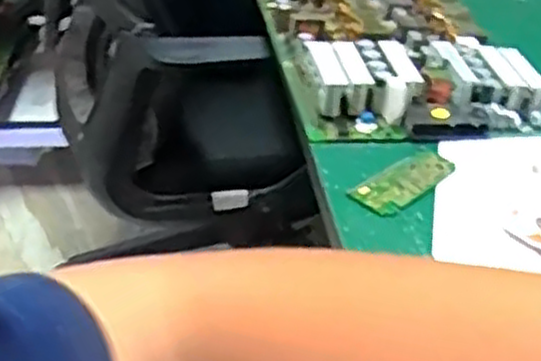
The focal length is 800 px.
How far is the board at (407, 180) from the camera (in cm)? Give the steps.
Edge pixels: (364, 206), (444, 158)
Real size ~ 6.4 cm
Size in pixels = sqrt((444 - 364)**2 + (206 - 158)**2) = 93 px
Distance = focal length * real size / size in pixels = 800 * 6.4 / 93 = 55.1 cm
